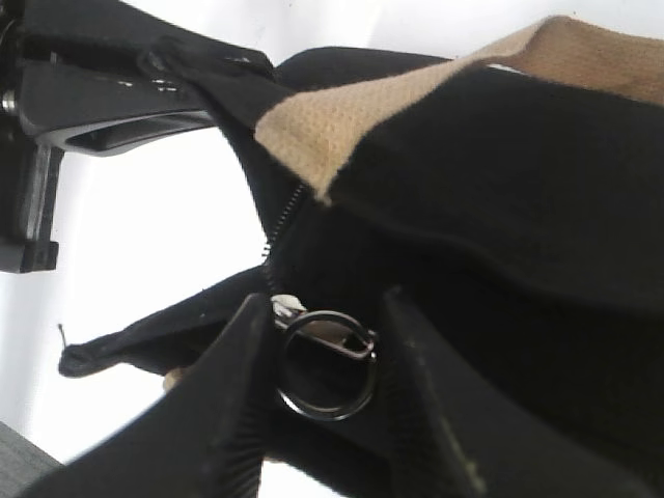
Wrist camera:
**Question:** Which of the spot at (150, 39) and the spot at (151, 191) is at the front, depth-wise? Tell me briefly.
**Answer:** The spot at (150, 39).

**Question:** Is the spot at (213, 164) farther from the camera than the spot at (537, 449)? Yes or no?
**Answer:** Yes

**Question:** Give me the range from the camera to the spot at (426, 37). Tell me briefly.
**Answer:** The depth is 0.28 m.

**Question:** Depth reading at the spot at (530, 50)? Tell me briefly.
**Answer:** Its depth is about 0.19 m.

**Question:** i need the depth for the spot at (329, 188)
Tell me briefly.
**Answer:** Roughly 0.12 m from the viewpoint.

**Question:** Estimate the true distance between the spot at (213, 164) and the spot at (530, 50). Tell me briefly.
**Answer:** Around 0.23 m.

